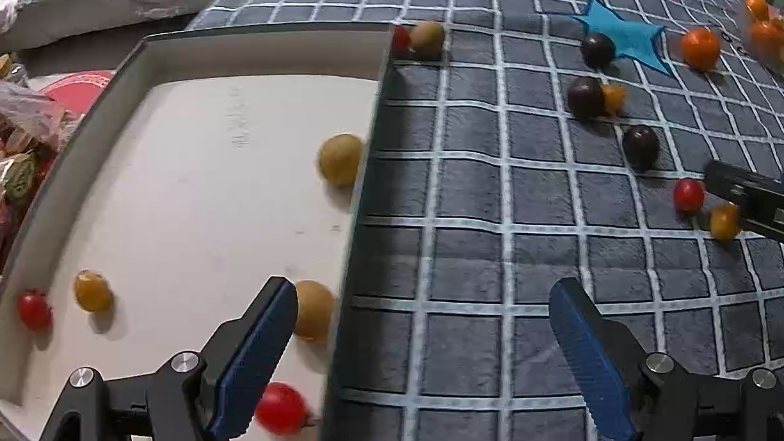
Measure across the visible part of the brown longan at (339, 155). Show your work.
Actual size ≈ 2.8 cm
Edges: (331, 186), (345, 133)
Apparent size = √((345 − 331)² + (186 − 133)²) = 55 px
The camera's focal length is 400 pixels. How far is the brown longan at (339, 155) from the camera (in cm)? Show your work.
Distance = focal length × actual size ÷ apparent size = 400 × 2.8 ÷ 55 = 20.4 cm
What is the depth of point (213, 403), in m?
0.06
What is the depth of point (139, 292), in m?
0.16
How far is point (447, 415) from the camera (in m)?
0.14
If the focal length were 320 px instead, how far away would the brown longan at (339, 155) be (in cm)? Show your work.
Distance = focal length × actual size ÷ apparent size = 320 × 2.8 ÷ 55 = 16.3 cm
